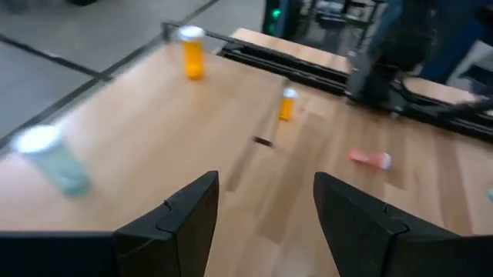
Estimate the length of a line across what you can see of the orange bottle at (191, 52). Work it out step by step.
True span: about 6.6 cm
Endpoints: (191, 26), (191, 78)
Apparent span = 78 - 26 = 52 px
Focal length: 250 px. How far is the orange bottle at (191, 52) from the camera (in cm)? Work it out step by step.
Distance from the camera = focal length * true span / apparent span = 250 * 6.6 / 52 = 31.7 cm
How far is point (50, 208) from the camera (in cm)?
20.8
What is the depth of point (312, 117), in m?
0.522
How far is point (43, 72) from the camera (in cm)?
182.9
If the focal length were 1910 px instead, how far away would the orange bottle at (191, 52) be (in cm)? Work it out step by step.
Distance from the camera = focal length * true span / apparent span = 1910 * 6.6 / 52 = 242.4 cm
